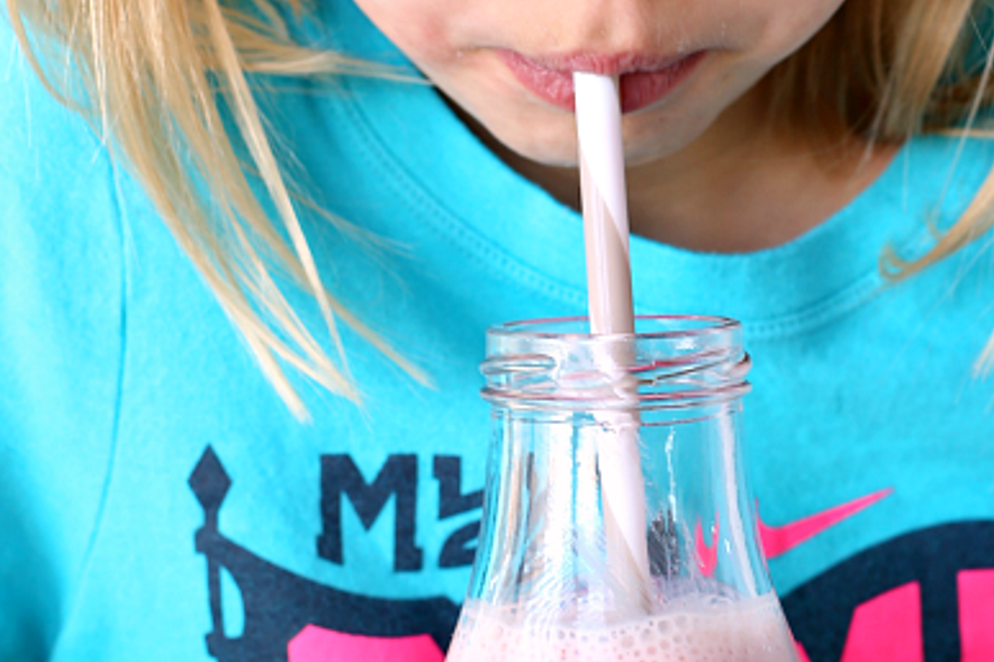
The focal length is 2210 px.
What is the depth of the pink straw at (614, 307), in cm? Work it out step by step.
Edges: (594, 75), (631, 596)
Real span ≈ 13.4 cm
Span in pixels = √((631 - 594)² + (596 - 75)²) = 522 px
Depth = focal length · real span / span in pixels = 2210 · 13.4 / 522 = 56.7 cm
